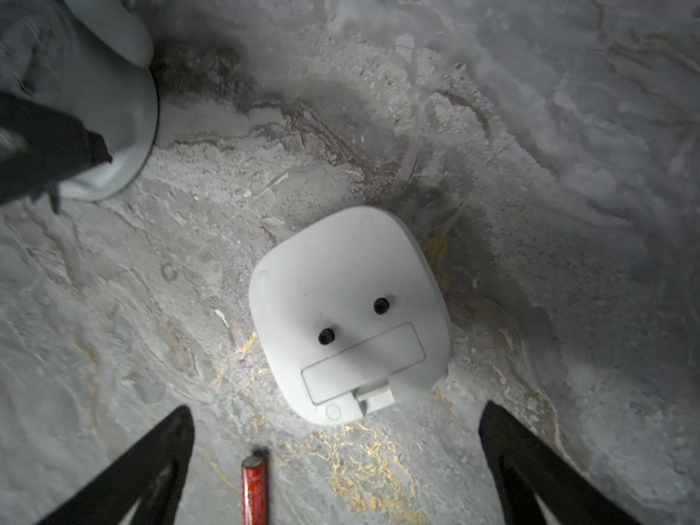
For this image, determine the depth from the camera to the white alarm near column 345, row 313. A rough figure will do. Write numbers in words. One hundred thirty-nine millimetres
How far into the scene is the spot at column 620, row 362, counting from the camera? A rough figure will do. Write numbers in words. One hundred fifty-one millimetres
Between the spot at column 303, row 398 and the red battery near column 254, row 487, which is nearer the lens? The spot at column 303, row 398
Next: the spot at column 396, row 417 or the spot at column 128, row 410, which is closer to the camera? The spot at column 396, row 417
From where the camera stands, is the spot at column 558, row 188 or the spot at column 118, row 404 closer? The spot at column 558, row 188
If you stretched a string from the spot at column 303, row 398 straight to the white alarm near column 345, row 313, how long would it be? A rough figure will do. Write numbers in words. Forty-four millimetres
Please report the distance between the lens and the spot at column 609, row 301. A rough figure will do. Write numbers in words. One hundred fifty-two millimetres
